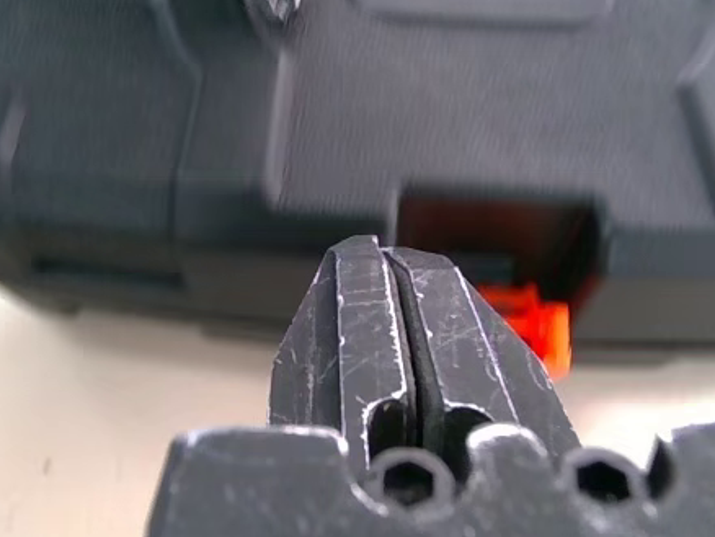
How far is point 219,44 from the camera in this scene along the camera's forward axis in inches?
5.18

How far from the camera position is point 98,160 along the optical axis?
0.394 ft

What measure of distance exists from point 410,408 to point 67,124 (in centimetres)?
9.5

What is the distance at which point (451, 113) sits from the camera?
12.6 centimetres

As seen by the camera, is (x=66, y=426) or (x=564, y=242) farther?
(x=66, y=426)

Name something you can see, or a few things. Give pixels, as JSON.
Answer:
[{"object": "orange latch", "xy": [534, 330]}]

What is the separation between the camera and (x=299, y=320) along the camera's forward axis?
7.6 cm

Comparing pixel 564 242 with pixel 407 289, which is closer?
pixel 407 289

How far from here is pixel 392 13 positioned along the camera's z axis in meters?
0.137

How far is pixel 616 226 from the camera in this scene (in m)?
0.116

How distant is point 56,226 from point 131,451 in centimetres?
6.5

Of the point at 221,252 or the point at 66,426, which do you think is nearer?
the point at 221,252

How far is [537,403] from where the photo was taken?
0.065 m

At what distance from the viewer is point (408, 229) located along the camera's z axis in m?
0.123

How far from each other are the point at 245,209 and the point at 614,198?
0.219 ft

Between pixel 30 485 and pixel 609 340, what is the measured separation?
0.136 m

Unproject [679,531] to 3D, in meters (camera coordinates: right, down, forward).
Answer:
(0.022, 0.018, 0.044)

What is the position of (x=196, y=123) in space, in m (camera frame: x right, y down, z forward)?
(-0.031, -0.028, 0.123)
